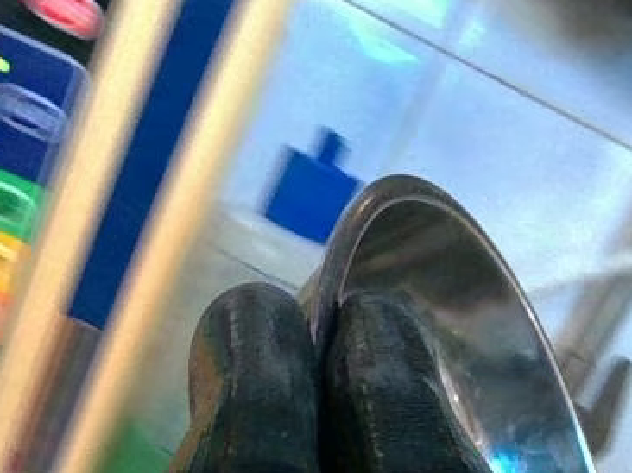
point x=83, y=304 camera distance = 23 cm
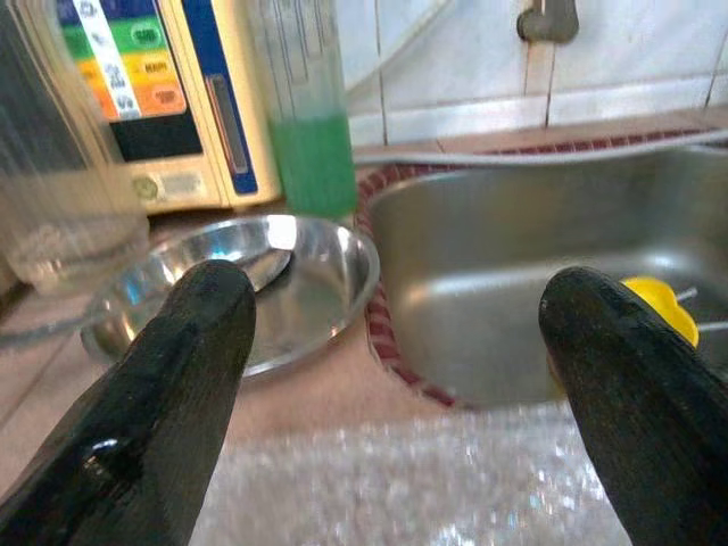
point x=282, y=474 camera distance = 17 cm
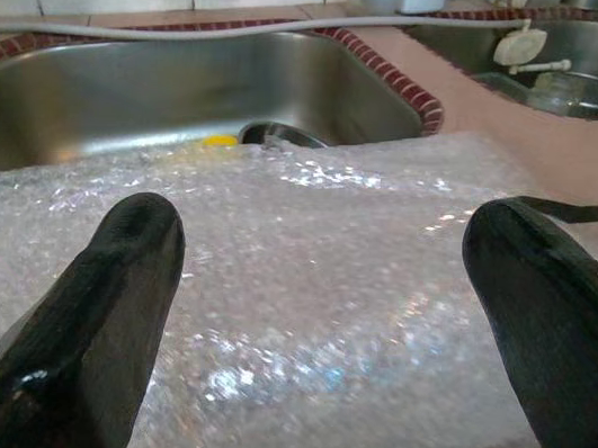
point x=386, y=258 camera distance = 23 cm
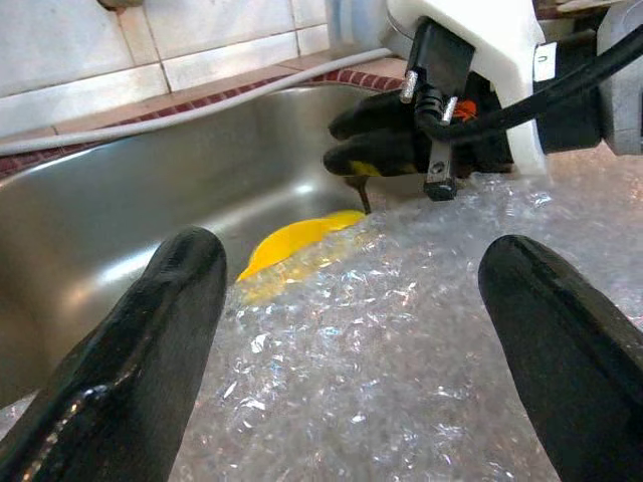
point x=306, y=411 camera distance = 10 cm
